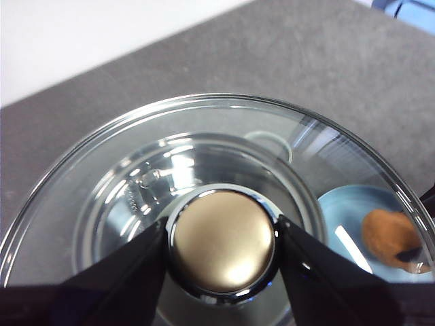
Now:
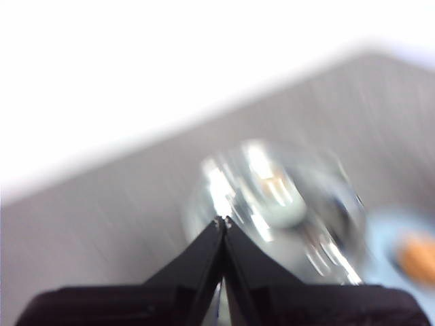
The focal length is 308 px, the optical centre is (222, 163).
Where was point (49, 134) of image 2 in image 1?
out of view
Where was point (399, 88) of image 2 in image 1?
[336, 35]
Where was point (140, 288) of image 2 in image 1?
on the gripper
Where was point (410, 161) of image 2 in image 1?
[352, 122]
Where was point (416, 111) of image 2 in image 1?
[355, 63]
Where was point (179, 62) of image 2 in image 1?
out of view
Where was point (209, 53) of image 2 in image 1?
out of view
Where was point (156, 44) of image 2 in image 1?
out of view
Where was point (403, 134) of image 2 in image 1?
[343, 90]
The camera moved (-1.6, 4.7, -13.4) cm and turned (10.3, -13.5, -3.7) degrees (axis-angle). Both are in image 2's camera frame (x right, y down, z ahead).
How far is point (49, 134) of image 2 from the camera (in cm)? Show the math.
In image 1: out of view, so can't triangulate
Depth by eye ≈ 70.8 cm
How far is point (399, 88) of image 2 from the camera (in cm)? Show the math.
In image 1: (336, 35)
Lens distortion: small
With the camera's turn undone = (336, 35) rotated by (-10.3, 13.5, 3.7) degrees = (426, 95)
Disparity in x = 426 - 399 = 27 px
Pixels from centre = 426 - 222 = 204 px
Depth = (focal length * move right - pixels from centre * move ahead) / disparity = (308 * (-1.6) - 204 * (-13.4)) / 27 = (-492.8 - (-2733.6)) / 27 = 2240.8 / 27 = 83.0 cm
